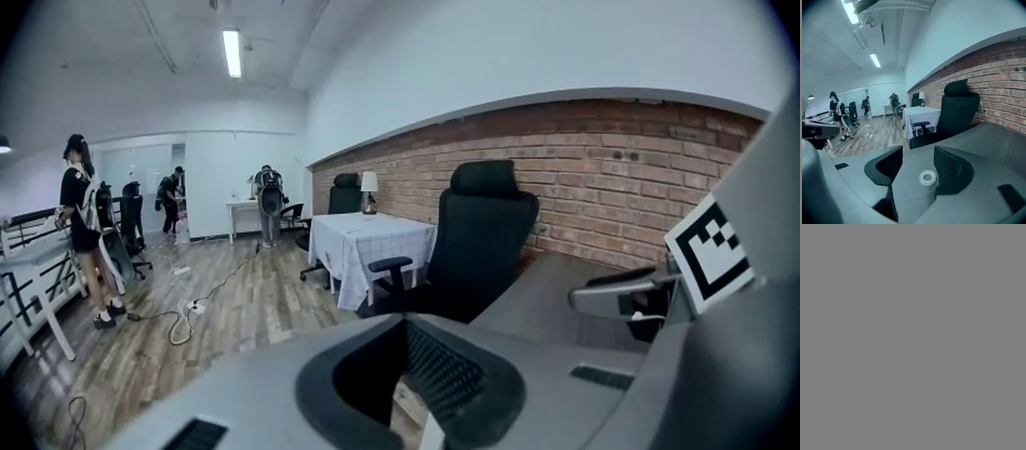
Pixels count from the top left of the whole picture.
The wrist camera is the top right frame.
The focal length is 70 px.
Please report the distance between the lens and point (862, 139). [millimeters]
about 1548 millimeters
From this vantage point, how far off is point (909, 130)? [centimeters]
about 94.5 centimeters
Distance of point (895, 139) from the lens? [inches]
about 59.5 inches
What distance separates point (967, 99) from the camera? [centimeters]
about 48.4 centimeters
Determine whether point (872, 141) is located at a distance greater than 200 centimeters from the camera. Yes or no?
no
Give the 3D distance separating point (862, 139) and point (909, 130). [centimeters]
about 159.0 centimeters
